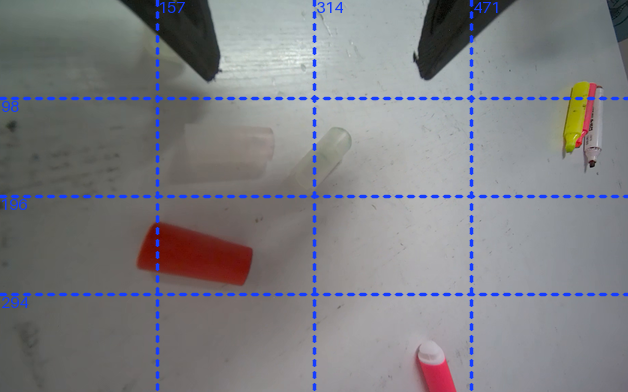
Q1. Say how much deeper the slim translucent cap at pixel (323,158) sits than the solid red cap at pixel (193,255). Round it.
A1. 4 cm

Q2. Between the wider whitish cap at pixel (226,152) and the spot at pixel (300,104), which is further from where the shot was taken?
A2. the spot at pixel (300,104)

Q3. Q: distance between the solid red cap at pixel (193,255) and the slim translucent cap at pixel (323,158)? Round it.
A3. 8 cm

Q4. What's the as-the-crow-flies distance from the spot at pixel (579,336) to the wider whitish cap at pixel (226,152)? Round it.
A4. 40 cm

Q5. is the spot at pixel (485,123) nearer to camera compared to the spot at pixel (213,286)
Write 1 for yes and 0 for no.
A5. 0

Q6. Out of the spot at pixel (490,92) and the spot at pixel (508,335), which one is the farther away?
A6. the spot at pixel (490,92)

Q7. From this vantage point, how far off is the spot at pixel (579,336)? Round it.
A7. 25 cm

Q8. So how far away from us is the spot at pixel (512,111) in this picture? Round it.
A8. 24 cm

